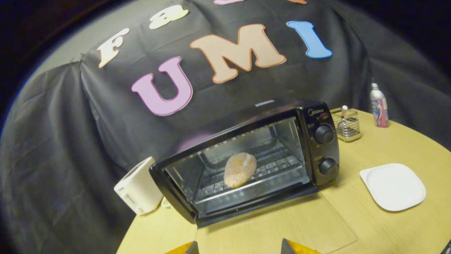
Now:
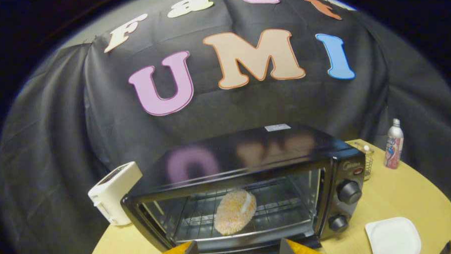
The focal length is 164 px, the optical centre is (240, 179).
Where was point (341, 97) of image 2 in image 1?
[324, 74]
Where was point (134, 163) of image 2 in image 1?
[150, 158]
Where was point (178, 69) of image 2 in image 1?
[174, 73]
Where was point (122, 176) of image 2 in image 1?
[141, 169]
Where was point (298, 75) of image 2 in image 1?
[280, 61]
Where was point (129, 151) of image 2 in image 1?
[144, 151]
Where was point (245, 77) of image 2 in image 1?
[234, 70]
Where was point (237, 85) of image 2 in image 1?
[229, 78]
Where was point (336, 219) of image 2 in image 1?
[324, 162]
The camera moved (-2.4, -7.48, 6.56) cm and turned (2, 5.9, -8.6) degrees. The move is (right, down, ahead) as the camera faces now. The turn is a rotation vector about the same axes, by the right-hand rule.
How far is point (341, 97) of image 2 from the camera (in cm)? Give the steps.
Same point in image 1: (324, 74)
Lens distortion: too large to triangulate
Depth ≈ 52.5 cm
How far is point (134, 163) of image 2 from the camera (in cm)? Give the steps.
Same point in image 1: (150, 158)
Lens distortion: too large to triangulate
Depth ≈ 49.8 cm
